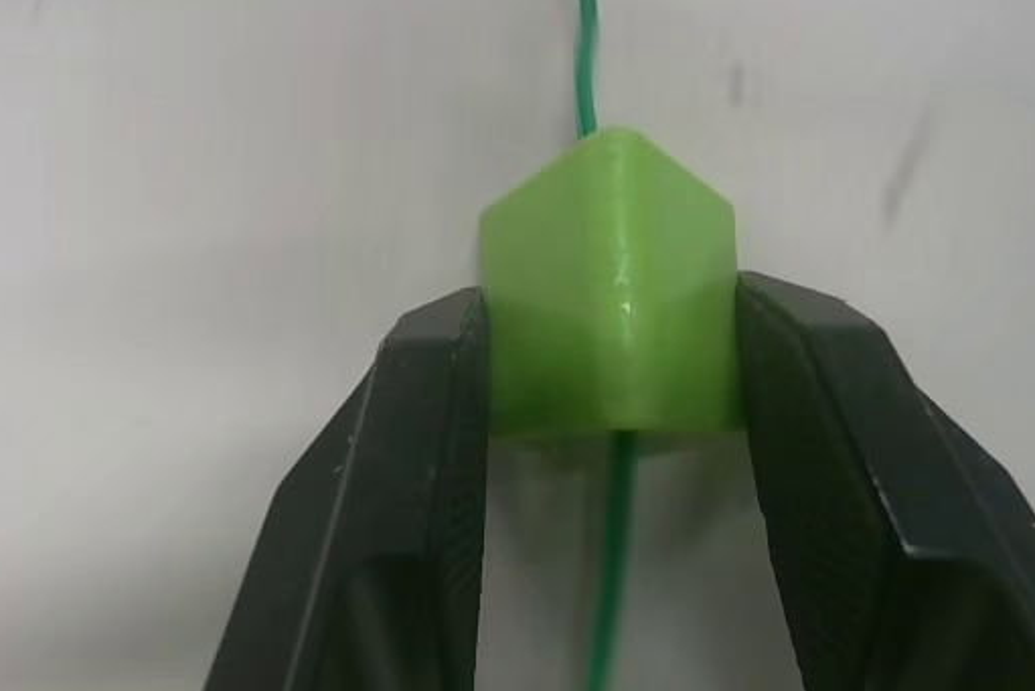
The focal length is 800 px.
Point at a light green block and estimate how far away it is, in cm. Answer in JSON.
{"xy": [610, 306], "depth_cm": 8.0}
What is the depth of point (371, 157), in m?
0.115
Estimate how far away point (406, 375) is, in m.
0.071
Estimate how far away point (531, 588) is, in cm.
8.6
